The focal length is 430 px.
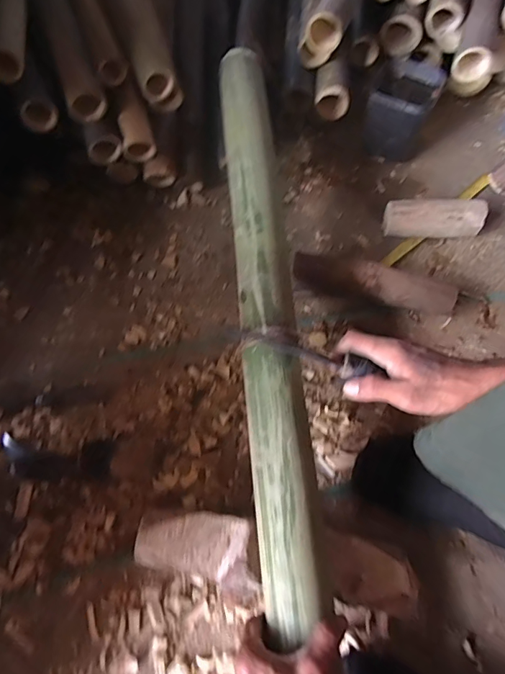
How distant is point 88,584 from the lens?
541 millimetres

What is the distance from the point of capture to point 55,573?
0.55 meters

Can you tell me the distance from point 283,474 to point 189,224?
0.50 metres

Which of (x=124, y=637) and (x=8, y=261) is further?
(x=8, y=261)

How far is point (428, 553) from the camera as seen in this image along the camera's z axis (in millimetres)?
546

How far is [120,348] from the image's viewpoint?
2.243 ft

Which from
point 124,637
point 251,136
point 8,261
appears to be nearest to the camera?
point 124,637

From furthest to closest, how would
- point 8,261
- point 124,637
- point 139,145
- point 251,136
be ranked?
point 8,261 > point 139,145 > point 251,136 > point 124,637

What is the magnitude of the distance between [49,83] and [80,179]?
0.548 feet

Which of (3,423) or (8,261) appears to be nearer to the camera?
(3,423)

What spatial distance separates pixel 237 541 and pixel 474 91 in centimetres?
90.8

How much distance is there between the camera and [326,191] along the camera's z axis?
78.3cm

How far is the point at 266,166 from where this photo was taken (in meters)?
0.59

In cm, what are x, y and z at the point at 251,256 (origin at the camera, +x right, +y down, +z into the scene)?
(-0.1, -10.3, 55.0)

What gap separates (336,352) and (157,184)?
1.549 ft

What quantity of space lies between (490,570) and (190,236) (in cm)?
66.3

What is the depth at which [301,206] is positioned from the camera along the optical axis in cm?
77.8

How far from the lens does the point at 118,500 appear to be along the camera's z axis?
58.6 cm

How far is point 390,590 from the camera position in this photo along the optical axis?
480mm

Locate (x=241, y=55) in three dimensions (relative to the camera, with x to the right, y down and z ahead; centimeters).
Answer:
(-1.7, -44.0, 67.0)

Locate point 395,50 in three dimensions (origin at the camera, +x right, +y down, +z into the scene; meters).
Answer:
(0.271, -0.543, 0.814)

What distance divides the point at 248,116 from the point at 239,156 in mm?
64

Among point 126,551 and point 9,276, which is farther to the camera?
point 9,276
